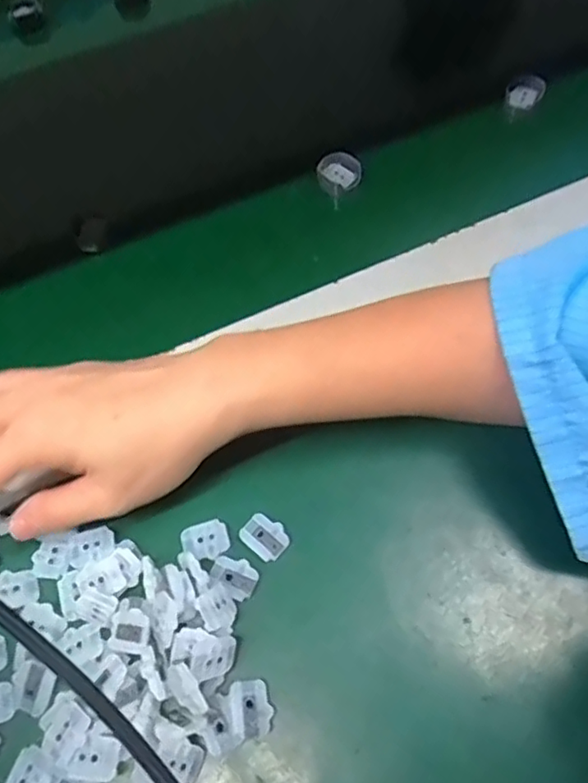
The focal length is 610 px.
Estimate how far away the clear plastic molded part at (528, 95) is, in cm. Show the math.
Edges: (505, 90), (545, 90)
True span ≈ 2.8 cm
Span in pixels = 545 - 505 = 40 px
Depth = focal length × true span / span in pixels = 610 × 2.8 / 40 = 42.7 cm
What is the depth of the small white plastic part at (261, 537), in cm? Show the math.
Edges: (247, 521), (283, 552)
True span ≈ 2.2 cm
Span in pixels = √((283 - 247)² + (552 - 521)²) = 48 px
Depth = focal length × true span / span in pixels = 610 × 2.2 / 48 = 28.0 cm
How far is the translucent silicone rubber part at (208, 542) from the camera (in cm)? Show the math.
Edges: (180, 540), (230, 540)
True span ≈ 2.3 cm
Span in pixels = 230 - 180 = 50 px
Depth = focal length × true span / span in pixels = 610 × 2.3 / 50 = 28.1 cm
